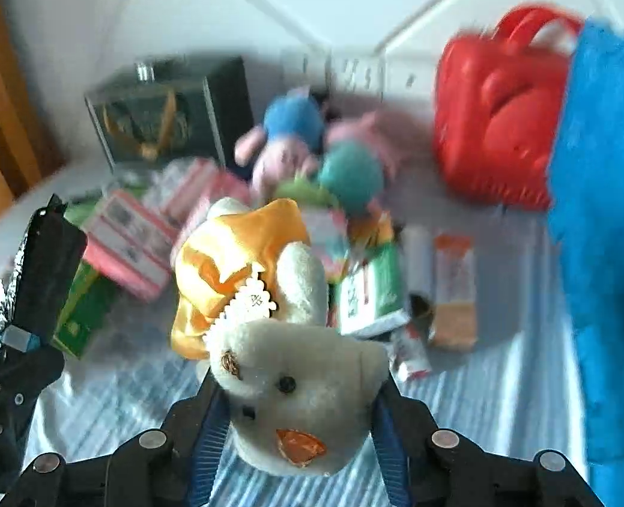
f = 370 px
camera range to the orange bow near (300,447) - 3.9 in.
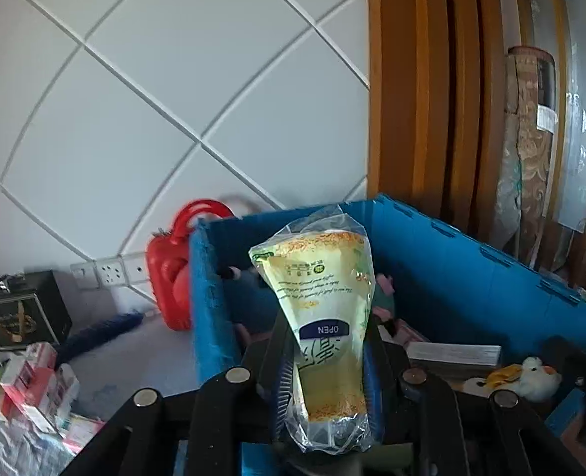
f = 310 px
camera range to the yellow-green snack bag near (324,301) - 3.9 in.
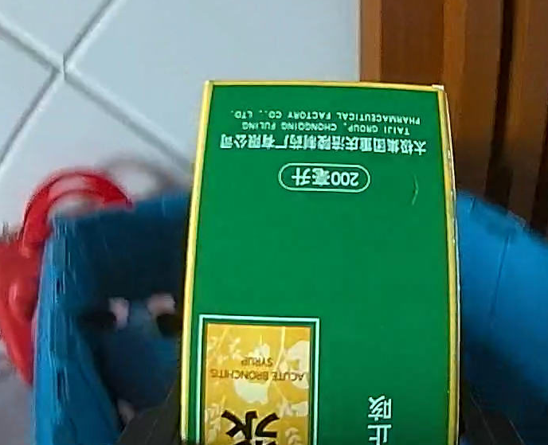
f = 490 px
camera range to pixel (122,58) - 24.9 in.
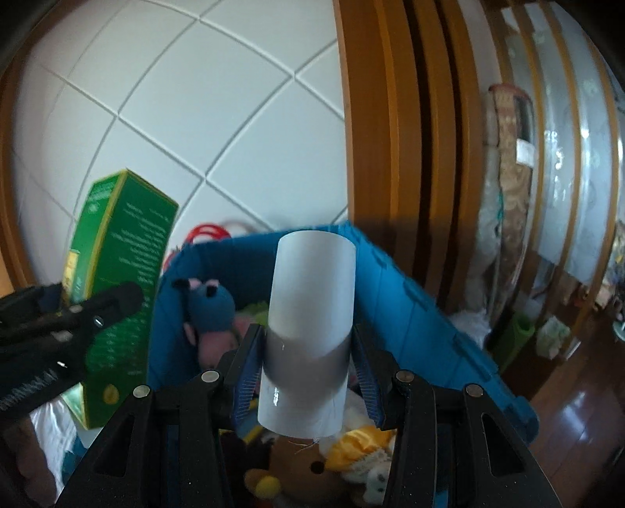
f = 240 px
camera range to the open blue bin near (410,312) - 12.1 in.
